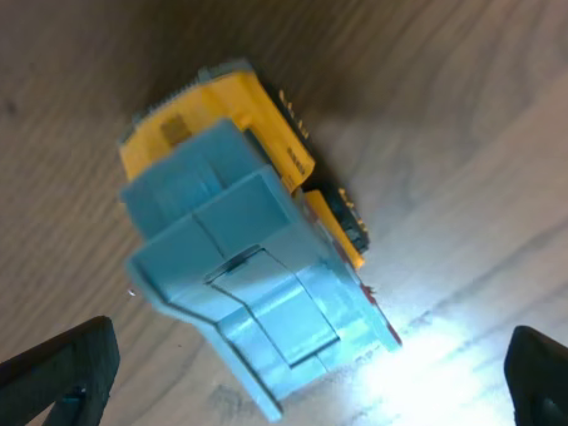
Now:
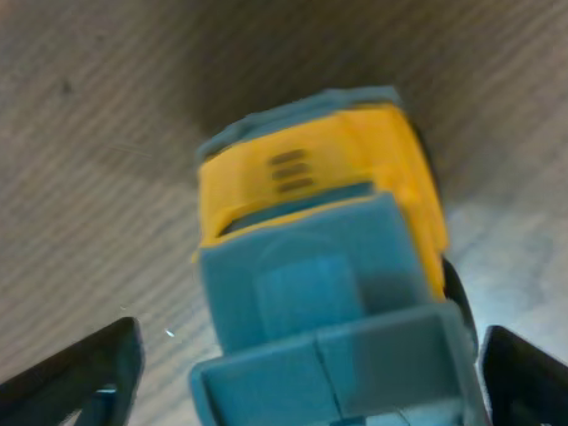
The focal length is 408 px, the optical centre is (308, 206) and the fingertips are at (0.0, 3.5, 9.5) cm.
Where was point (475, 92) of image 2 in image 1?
[325, 55]
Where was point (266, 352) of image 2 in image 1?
[167, 231]
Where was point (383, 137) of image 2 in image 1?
[234, 91]
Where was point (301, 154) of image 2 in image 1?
[180, 117]
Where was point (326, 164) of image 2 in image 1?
[198, 119]
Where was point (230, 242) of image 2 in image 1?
[136, 176]
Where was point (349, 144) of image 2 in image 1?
[211, 102]
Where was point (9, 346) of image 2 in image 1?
[0, 334]
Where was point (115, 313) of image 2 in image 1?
[85, 286]
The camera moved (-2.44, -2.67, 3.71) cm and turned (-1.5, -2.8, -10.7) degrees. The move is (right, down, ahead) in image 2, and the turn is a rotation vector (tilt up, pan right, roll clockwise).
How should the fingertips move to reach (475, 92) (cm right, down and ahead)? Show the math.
In image 1: (325, 55)
Lens distortion: small
With the camera's turn undone = (325, 55) rotated by (1.5, 2.8, 10.7) degrees = (374, 50)
Disparity in x = 374 - 475 = -101 px
Pixels from centre = 374 - 308 = 66 px
Depth = (focal length × move right - pixels from centre × move ahead) / disparity = (408 × (-2.44) - 66 × 3.71) / (-101) = (-995.52 - 244.86) / (-101) = -1240.38 / (-101) = 12.3 cm
Right of the camera = (x - centre x) × depth / focal length = (475 - 308) × 12.3 / 408 = 5.0 cm
Down from the camera = (y - centre y) × depth / focal length = (92 - 206) × 12.3 / 408 = -3.4 cm
From the fingertips = (right, down, depth) - fingertips = (5.0, -3.4, 12.3) - (0.0, 3.5, 9.5) = (5.0, -6.9, 2.8) cm
Between the fingers? no
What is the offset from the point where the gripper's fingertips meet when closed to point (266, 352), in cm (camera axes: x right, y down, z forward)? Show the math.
In image 1: (167, 231)
Lens distortion: small
With the camera's turn undone = (167, 231) rotated by (1.5, 2.8, 10.7) degrees = (188, 196)
Disparity in y = 196 - 352 = -156 px
Pixels from centre = 196 - 206 = -10 px
Depth = (focal length × move down - pixels from centre × move ahead) / disparity = (408 × (-2.67) - (-10) × 3.71) / (-156) = (-1089.36 - (-37.1)) / (-156) = -1052.26 / (-156) = 6.7 cm
Right of the camera = (x - centre x) × depth / focal length = (266 - 308) × 6.7 / 408 = -0.7 cm
Down from the camera = (y - centre y) × depth / focal length = (352 - 206) × 6.7 / 408 = 2.4 cm
From the fingertips = (right, down, depth) - fingertips = (-0.7, 2.4, 6.7) - (0.0, 3.5, 9.5) = (-0.7, -1.1, -2.8) cm
Between the fingers? no
